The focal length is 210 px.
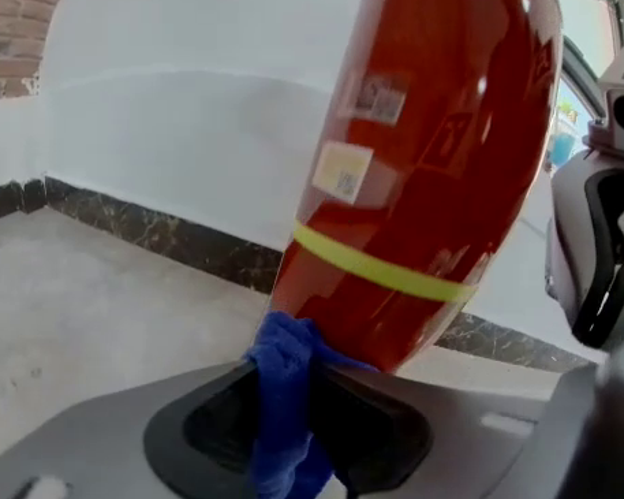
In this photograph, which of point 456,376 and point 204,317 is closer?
point 204,317

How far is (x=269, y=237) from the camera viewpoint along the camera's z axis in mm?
318

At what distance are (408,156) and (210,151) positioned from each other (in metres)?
0.30

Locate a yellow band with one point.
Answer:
(378, 272)

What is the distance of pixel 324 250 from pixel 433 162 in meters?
0.06

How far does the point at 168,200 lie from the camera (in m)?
0.30

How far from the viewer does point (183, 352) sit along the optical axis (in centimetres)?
20.2

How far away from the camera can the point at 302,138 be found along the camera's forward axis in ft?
0.88

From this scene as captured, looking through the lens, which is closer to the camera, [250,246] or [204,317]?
[204,317]

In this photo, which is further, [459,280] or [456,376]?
[456,376]

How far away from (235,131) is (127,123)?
0.730 ft

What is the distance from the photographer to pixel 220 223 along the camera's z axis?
31.1cm

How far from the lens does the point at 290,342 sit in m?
0.10

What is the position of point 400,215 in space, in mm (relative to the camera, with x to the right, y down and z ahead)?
(36, -14, 81)

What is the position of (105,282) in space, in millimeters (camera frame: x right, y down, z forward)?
(-324, 49, 228)

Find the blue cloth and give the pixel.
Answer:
(287, 427)

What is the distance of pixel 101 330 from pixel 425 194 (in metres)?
0.34

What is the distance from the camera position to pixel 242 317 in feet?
0.95

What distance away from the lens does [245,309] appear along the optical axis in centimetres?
30.6
